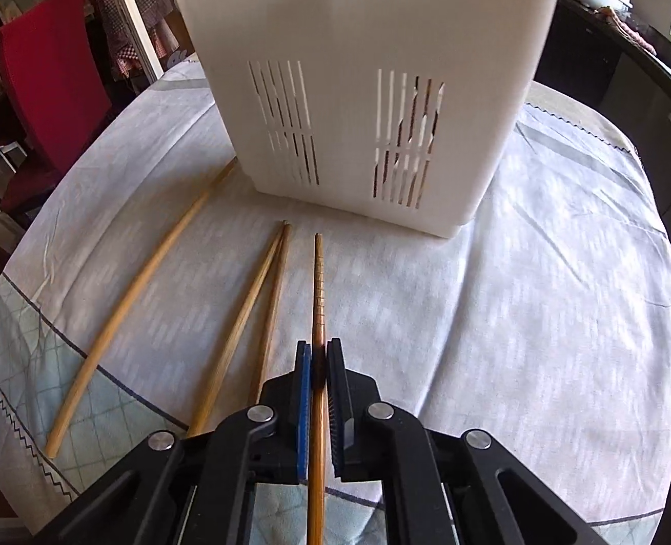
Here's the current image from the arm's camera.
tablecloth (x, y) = (546, 296)
